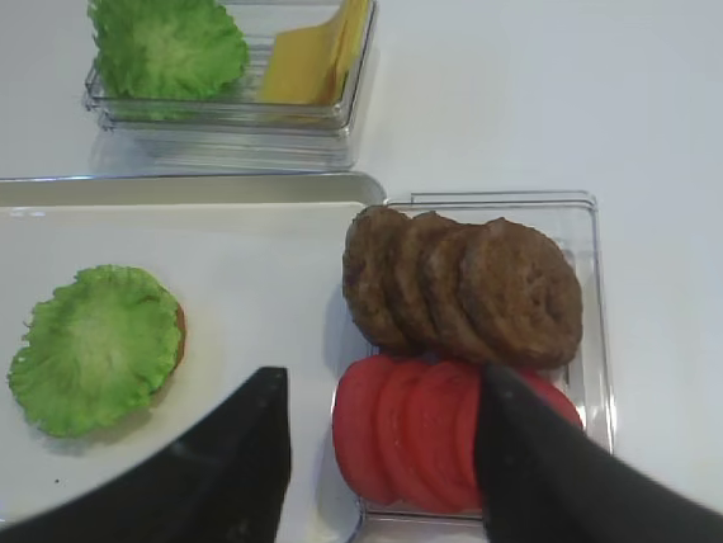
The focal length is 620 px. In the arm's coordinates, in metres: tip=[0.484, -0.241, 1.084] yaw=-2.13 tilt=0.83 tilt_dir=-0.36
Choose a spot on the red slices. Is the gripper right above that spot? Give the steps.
Red slices: at (419, 433)
Spot straight below the gripper: (477, 534)
Error right in the picture ≈ -0.023 m
Error up in the picture ≈ 0.047 m
Picture right, in the arm's axes = (cos(yaw), sin(yaw)) = (cos(-2.13), sin(-2.13)) = (-0.531, -0.848)
Picture up, in the arm's axes = (-sin(yaw), cos(yaw)) = (0.848, -0.531)
Move = error right × picture right + error up × picture up = -0.023 × (-0.531, -0.848) + 0.047 × (0.848, -0.531) = (0.052, -0.005) m
Target = tip + move = (0.484, -0.241) + (0.052, -0.005) = (0.536, -0.246) m
Length of the move = √(0.052² + (-0.005)²) = 0.052 m
Lined up (within 0.02 m)? 0.052 ≥ 0.02, so no
